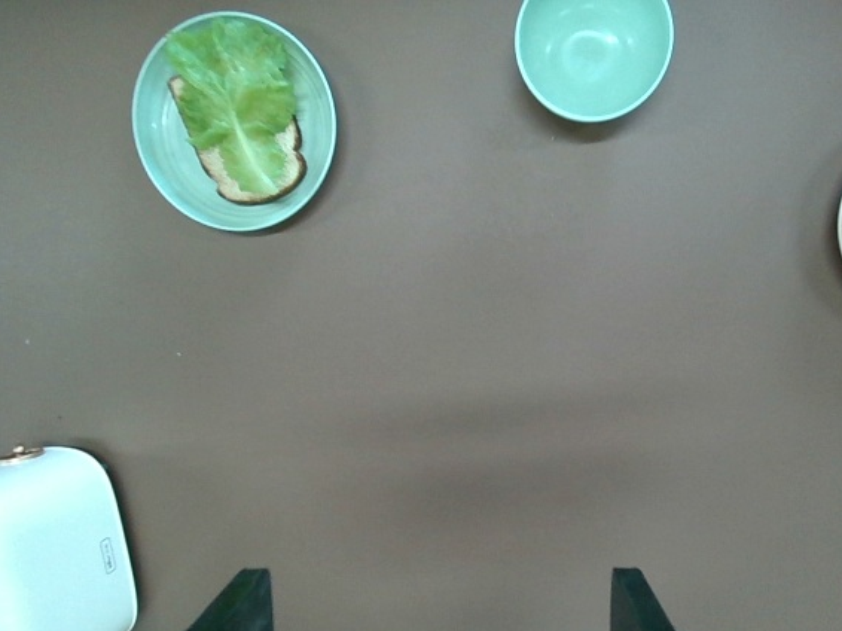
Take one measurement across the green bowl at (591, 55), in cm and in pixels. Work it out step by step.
Real span ≈ 13.3 cm
Opposite edges: (516, 61), (670, 61)
Span in the image = 670 − 516 = 154 px
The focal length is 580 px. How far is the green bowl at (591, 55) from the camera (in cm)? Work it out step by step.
Distance = focal length × real span ÷ span in the image = 580 × 13.3 ÷ 154 = 50.1 cm
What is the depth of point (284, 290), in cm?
59.7
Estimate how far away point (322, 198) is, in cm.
57.9
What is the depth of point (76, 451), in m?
0.621
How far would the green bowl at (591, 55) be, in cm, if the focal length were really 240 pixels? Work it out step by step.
Distance = focal length × real span ÷ span in the image = 240 × 13.3 ÷ 154 = 20.7 cm
